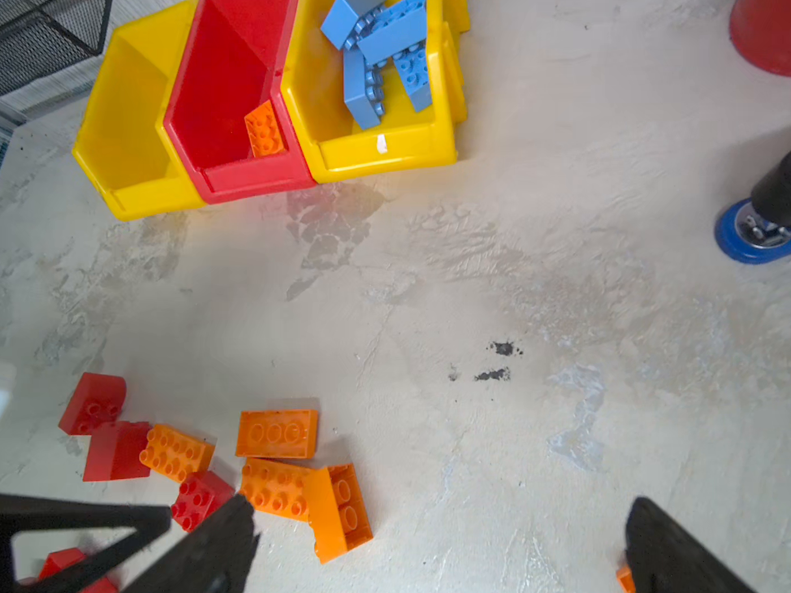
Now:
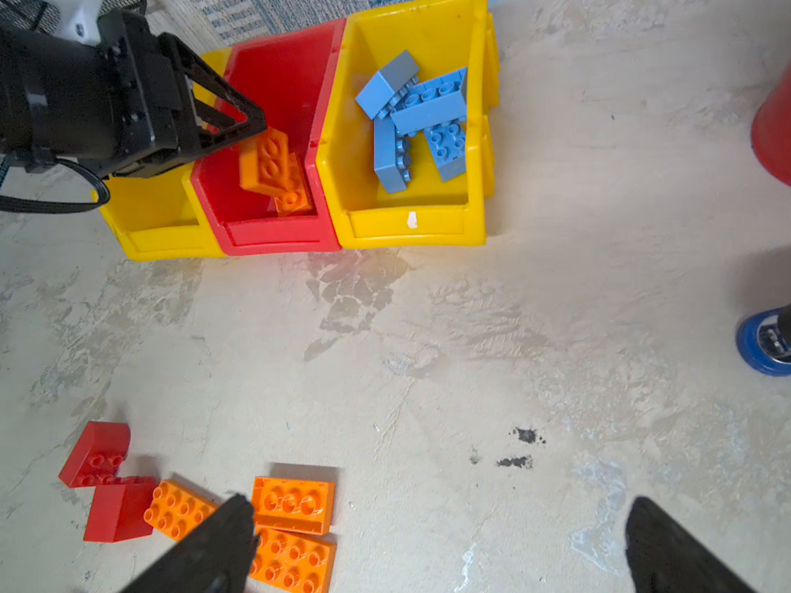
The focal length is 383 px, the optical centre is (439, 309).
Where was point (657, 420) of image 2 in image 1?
[634, 320]
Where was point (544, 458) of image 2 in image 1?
[521, 368]
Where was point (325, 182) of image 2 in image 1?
[292, 112]
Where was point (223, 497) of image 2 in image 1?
[214, 438]
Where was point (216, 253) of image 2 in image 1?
[196, 202]
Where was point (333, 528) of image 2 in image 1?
[317, 453]
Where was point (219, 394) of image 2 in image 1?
[207, 341]
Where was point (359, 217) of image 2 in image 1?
[329, 146]
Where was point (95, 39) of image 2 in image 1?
moved
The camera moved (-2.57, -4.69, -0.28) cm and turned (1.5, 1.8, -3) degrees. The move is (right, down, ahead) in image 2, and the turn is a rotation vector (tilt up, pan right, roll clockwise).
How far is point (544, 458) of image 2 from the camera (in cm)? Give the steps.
In image 1: (521, 368)
Lens distortion: small, but non-square pixels can throw off triangulation
Depth: about 25.2 cm
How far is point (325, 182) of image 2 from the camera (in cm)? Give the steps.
In image 1: (292, 112)
Lens distortion: small, but non-square pixels can throw off triangulation
Depth: about 28.3 cm
